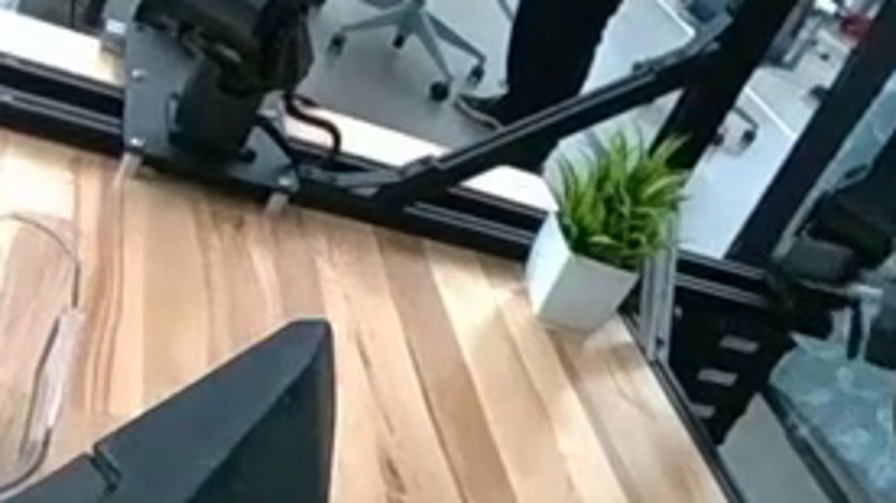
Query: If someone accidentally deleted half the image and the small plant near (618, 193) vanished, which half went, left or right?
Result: right
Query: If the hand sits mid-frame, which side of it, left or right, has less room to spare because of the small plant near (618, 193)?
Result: right
